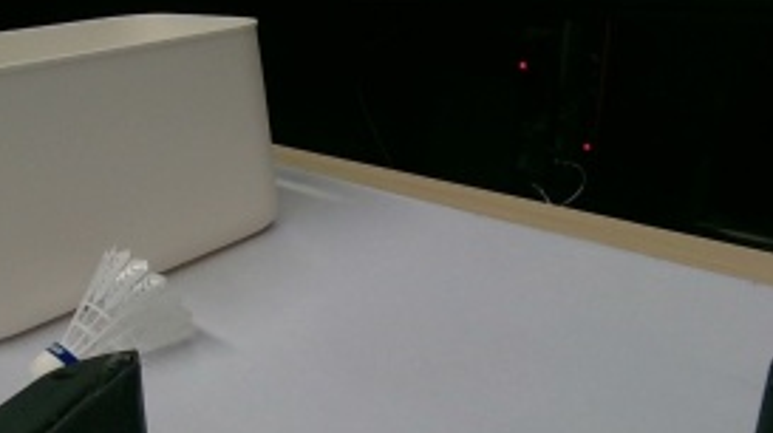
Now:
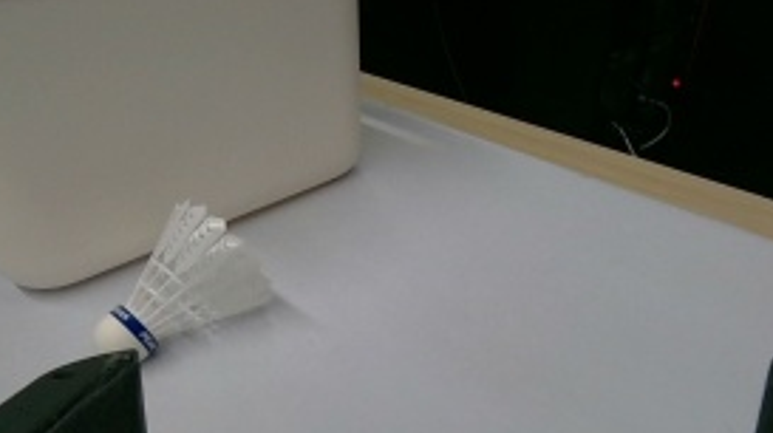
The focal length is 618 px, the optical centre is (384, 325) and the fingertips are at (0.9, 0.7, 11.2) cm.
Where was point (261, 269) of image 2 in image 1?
[183, 303]
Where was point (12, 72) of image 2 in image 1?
out of view
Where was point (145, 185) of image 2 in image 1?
[76, 242]
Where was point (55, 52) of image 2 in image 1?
out of view
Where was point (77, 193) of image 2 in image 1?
[13, 250]
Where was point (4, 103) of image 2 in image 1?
out of view
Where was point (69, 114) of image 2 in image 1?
[4, 181]
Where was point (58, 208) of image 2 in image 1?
out of view
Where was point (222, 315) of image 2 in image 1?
[149, 348]
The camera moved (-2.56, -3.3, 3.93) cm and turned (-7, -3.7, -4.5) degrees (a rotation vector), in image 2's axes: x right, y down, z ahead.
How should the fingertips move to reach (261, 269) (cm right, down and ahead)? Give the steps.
Same point in image 1: (183, 303)
Lens distortion: small
Corrected for the turn = (183, 303) rotated by (7, 3.7, 4.5) degrees = (229, 214)
Parallax in y = 214 - 269 = -55 px
Pixels from centre = 214 - 325 = -111 px
Depth = (focal length · move down - pixels from centre · move ahead) / parallax = (618 · (-3.3) - (-111) · 3.93) / (-55) = (-2039.4 - (-436.23)) / (-55) = -1603.17 / (-55) = 29.1 cm
Right of the camera = (x - centre x) · depth / focal length = (261 - 384) · 29.1 / 618 = -5.8 cm
Down from the camera = (y - centre y) · depth / focal length = (269 - 325) · 29.1 / 618 = -2.6 cm
From the fingertips = (right, down, depth) - fingertips = (-5.8, -2.6, 29.1) - (0.9, 0.7, 11.2) = (-6.7, -3.3, 17.9) cm
Between the fingers? no
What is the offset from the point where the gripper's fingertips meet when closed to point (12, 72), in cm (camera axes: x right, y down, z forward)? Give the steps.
Same point in image 1: out of view, so can't triangulate
Estimated depth ≈ 26.4 cm
Right of the camera = (x - centre x) · depth / focal length = (12 - 384) · 26.4 / 618 = -15.9 cm
Down from the camera = (y - centre y) · depth / focal length = (72 - 325) · 26.4 / 618 = -10.8 cm
From the fingertips = (right, down, depth) - fingertips = (-15.9, -10.8, 26.4) - (0.9, 0.7, 11.2) = (-16.8, -11.5, 15.2) cm
Between the fingers? no
